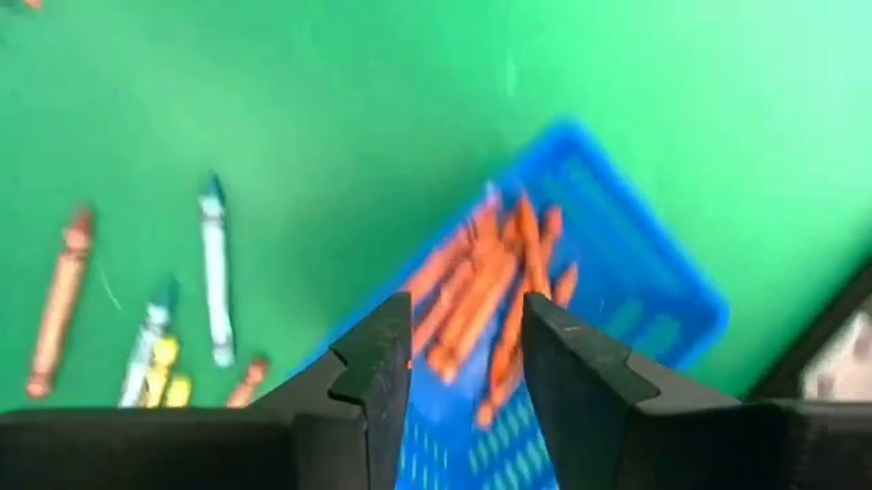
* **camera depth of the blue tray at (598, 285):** 22.7 centimetres.
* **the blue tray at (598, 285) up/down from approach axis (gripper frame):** Down: 4.5 centimetres.
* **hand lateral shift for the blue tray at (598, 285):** Right: 7.4 centimetres.
